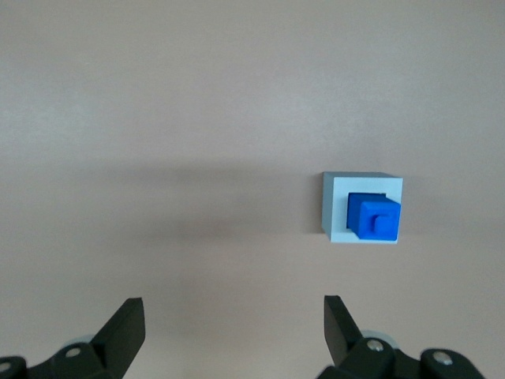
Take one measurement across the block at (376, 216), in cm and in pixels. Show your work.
Actual span ≈ 6.7 cm
Opposite edges: (347, 214), (399, 218)
Apparent span = √((399 - 347)² + (218 - 214)²) = 52 px
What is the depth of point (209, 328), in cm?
53.5
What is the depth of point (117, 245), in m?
0.518
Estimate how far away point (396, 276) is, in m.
0.505
